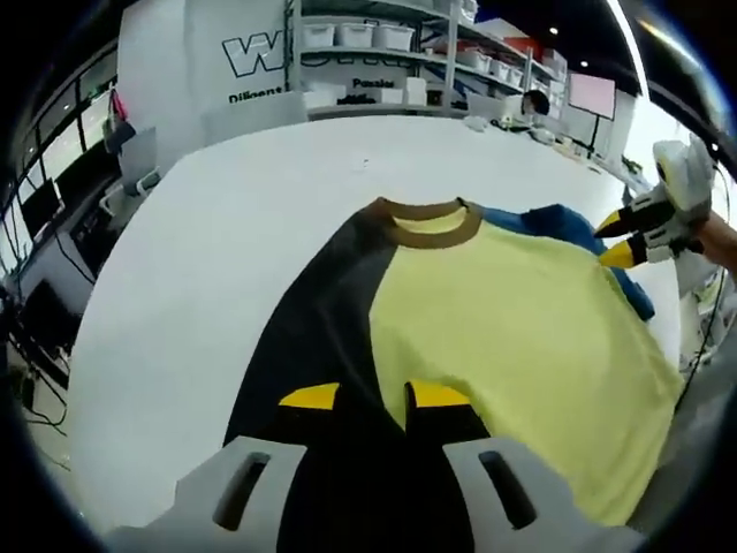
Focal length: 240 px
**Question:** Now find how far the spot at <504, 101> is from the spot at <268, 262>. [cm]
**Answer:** 213.2 cm.

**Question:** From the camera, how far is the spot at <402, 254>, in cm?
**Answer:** 21.6 cm.

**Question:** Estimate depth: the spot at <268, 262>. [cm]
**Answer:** 21.0 cm.

